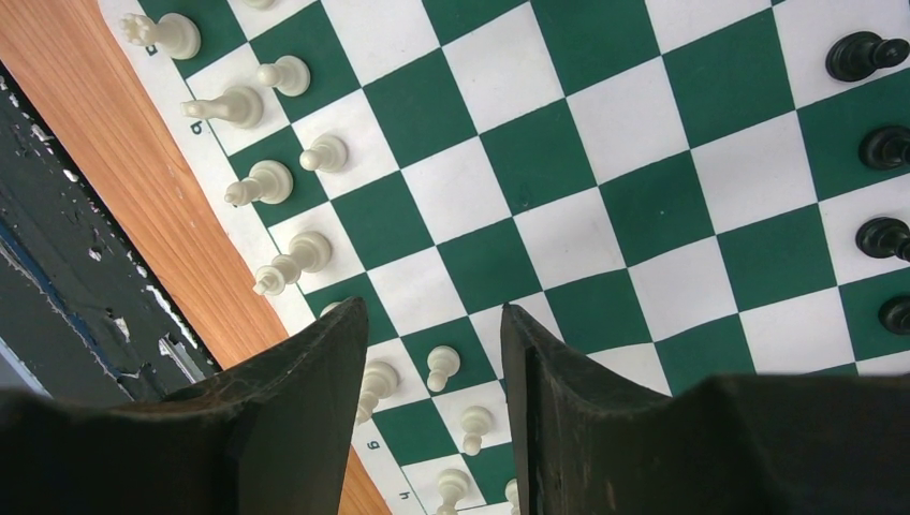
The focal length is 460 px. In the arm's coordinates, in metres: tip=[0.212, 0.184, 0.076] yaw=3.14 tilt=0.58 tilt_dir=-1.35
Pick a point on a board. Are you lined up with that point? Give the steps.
Board: at (604, 174)
Spot straight below the gripper: (458, 252)
Error right in the picture ≈ 0.060 m
Error up in the picture ≈ 0.036 m
Picture right, in the arm's axes = (cos(yaw), sin(yaw)) = (cos(3.14), sin(3.14)) = (-1.000, 0.002)
Picture up, in the arm's axes = (-sin(yaw), cos(yaw)) = (-0.002, -1.000)
Move = error right * picture right + error up * picture up = 0.060 * (-1.000, 0.002) + 0.036 * (-0.002, -1.000) = (-0.060, -0.036) m
Target = tip + move = (0.212, 0.184) + (-0.060, -0.036) = (0.152, 0.148) m
Distance to move = sqrt((-0.060)^2 + (-0.036)^2) = 0.070 m
Lined up (within 0.02 m)? 0.070 >= 0.02, so no
